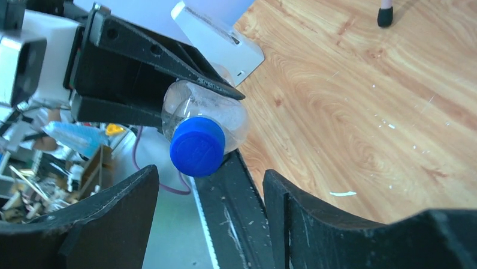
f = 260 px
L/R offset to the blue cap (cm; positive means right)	-0.6
